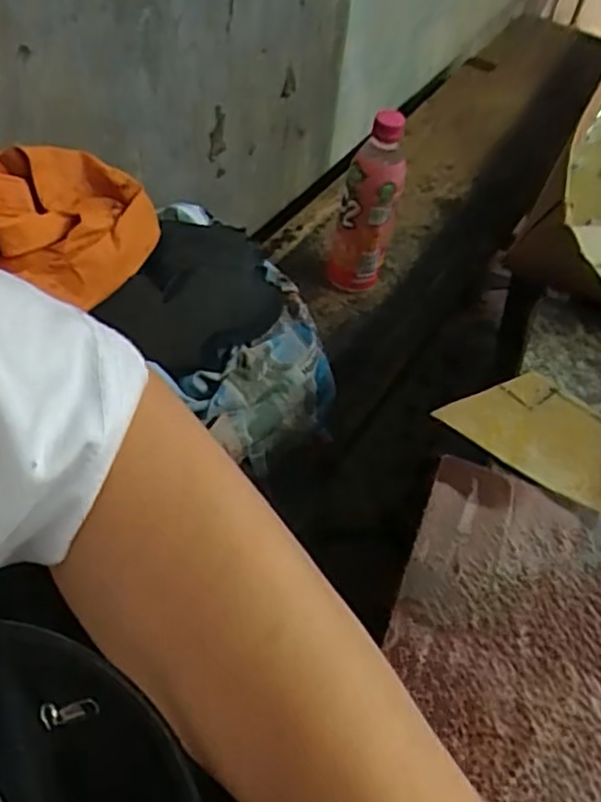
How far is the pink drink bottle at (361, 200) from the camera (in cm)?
76.1
